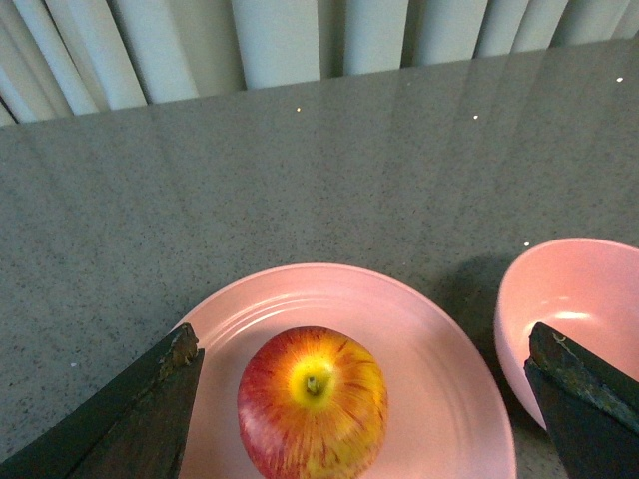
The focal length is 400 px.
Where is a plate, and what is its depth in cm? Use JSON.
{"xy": [449, 426], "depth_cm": 21.5}
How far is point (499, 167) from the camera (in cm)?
39.2
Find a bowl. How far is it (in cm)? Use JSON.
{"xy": [575, 284], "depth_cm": 25.9}
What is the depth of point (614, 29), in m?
0.59
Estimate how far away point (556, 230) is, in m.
0.33
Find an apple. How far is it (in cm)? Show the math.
Position in the image: (312, 393)
Opposite edges: (238, 402), (386, 402)
Size in pixels = 386 - 238 = 148 px
Actual size: about 6.5 cm
Distance = focal length * actual size / size in pixels = 400 * 6.5 / 148 = 17.6 cm
